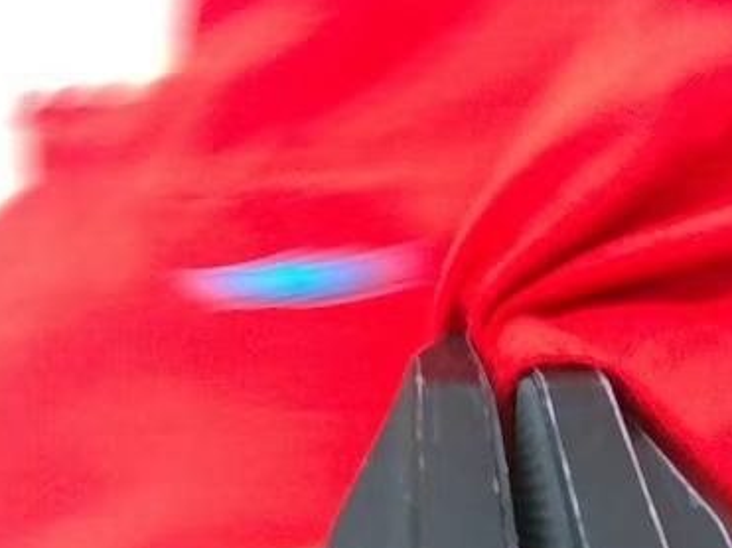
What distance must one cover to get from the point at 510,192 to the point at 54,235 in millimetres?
132

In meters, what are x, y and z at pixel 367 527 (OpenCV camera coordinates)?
(0.000, 0.021, 0.064)

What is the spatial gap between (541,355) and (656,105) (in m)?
0.034

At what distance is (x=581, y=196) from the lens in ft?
0.286

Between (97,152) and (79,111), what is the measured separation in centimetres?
1.8

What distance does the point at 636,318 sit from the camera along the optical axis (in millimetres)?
86

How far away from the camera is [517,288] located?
0.085 m

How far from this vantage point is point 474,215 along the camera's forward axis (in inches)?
3.68

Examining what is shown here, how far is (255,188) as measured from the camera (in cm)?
16.1

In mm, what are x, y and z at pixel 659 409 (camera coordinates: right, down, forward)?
(29, 13, 75)

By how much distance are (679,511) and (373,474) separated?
26 millimetres

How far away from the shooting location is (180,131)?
0.176m

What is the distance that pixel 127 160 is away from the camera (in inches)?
7.27

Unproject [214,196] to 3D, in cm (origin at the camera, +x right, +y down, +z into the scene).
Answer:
(-3.1, -1.6, 16.5)

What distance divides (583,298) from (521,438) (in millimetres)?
21

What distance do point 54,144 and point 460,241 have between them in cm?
14.4

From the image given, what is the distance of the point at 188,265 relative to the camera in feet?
0.528

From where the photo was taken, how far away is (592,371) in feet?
0.246
